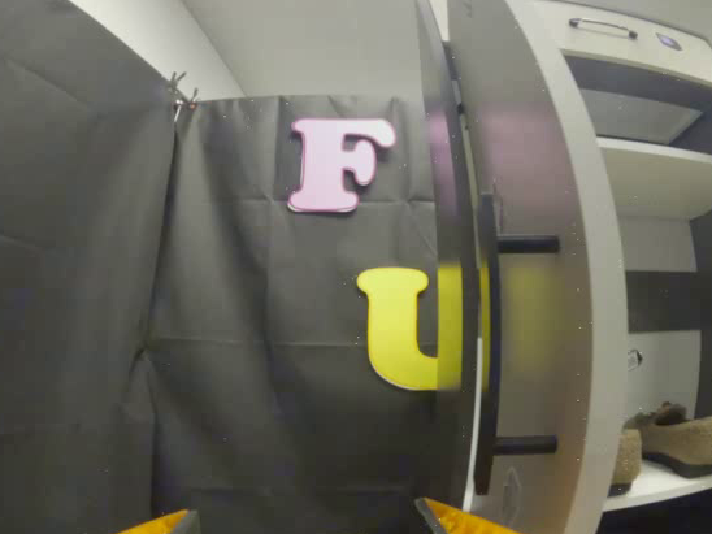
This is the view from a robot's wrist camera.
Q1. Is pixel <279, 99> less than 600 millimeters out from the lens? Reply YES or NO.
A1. NO.

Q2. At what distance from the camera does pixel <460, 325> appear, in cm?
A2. 42.9 centimeters.

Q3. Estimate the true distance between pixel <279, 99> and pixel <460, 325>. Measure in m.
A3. 1.187 meters.

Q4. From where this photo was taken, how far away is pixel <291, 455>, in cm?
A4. 89.3 centimeters.

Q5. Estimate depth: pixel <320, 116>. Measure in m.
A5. 1.277 meters.

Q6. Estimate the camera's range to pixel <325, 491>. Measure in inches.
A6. 34.2 inches.

